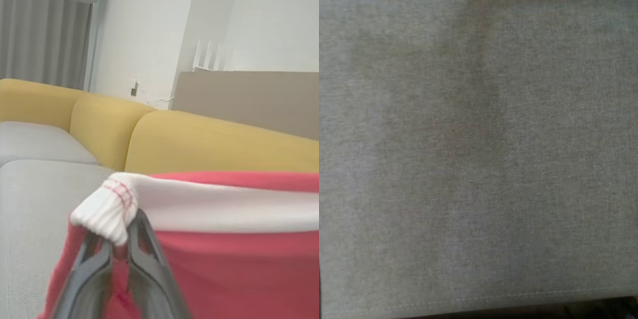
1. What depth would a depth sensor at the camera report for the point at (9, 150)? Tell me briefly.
The depth is 142 centimeters.
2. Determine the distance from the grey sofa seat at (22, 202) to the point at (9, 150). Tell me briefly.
73 centimeters or so.
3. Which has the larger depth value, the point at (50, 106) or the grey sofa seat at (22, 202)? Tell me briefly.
It's the point at (50, 106).
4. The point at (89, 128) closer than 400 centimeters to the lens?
yes
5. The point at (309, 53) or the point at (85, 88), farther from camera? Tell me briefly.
The point at (85, 88) is further.
